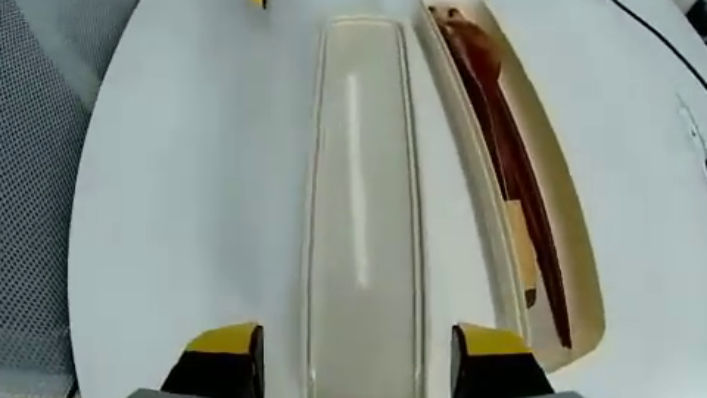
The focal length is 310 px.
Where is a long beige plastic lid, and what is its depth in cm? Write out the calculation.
Pixel: (361, 236)
Edge pixels: (309, 225), (419, 222)
Size in the image = sqrt((419 - 309)**2 + (225 - 222)**2) = 110 px
Real size ~ 5.2 cm
Distance from the camera = focal length * real size / size in the image = 310 * 5.2 / 110 = 14.7 cm
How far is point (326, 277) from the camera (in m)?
0.136
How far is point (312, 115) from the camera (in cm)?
16.6
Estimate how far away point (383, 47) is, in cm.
18.6
